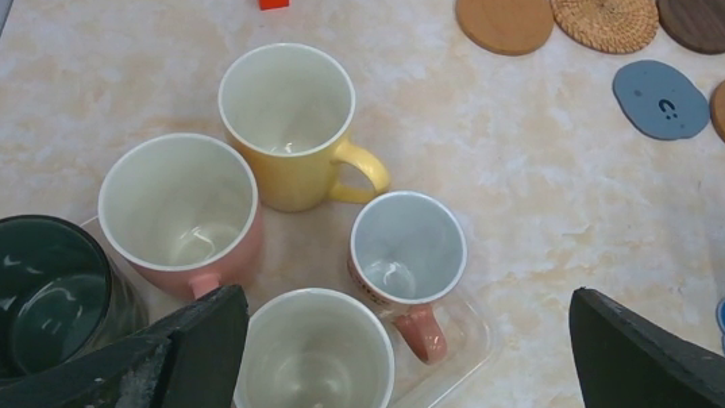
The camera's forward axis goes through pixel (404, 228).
hey, could you tell me where the pink handle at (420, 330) is compared to the gripper's fingertips? i'd like x, y, z in cm, with the camera's axes being x right, y down, z forward.
Answer: 1.0, 4.0, 19.1
